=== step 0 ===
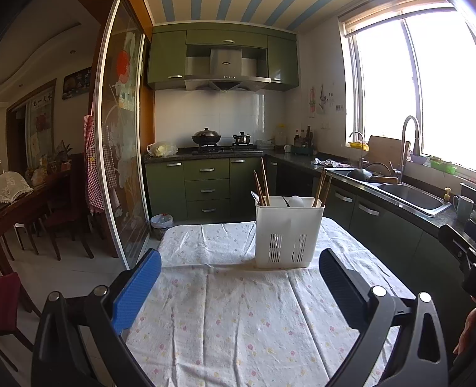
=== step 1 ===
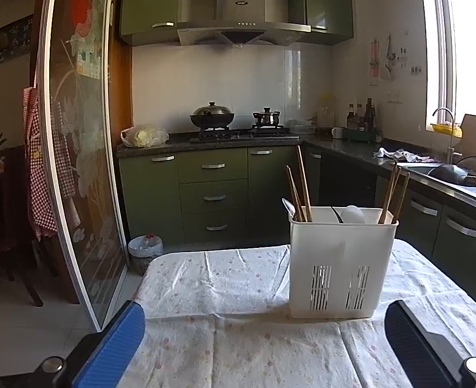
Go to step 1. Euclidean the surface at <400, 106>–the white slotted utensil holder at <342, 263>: 68.5 inches
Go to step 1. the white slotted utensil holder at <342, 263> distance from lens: 14.1 inches
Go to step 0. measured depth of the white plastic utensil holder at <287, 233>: 15.2 inches
